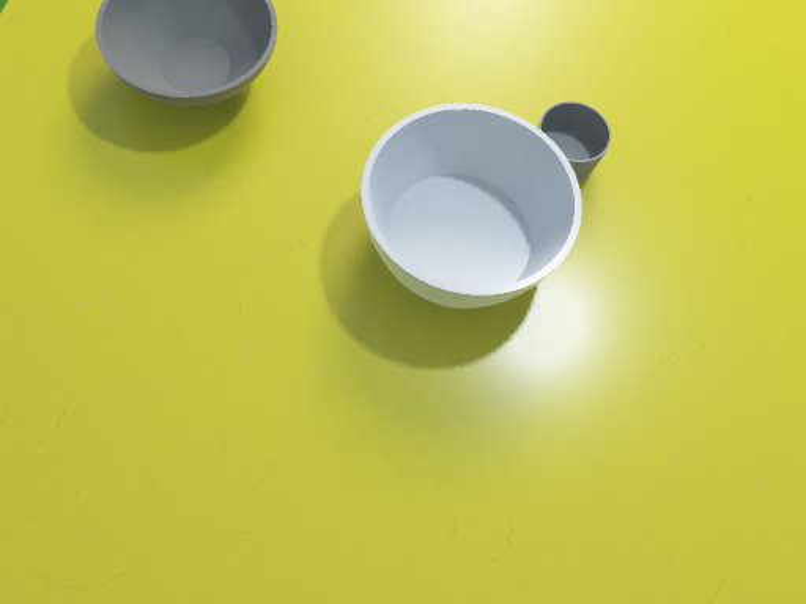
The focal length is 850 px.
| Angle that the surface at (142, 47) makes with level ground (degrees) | 41 |
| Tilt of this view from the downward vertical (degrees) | 25 |
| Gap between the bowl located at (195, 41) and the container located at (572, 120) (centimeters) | 15 |
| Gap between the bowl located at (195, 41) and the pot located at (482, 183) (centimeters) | 8 |
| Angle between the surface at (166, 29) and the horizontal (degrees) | 39 |
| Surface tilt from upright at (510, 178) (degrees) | 21 |
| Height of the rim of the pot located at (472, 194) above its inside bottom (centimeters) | 4 |
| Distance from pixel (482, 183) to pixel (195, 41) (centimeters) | 19 |
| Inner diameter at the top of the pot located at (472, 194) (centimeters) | 10 |
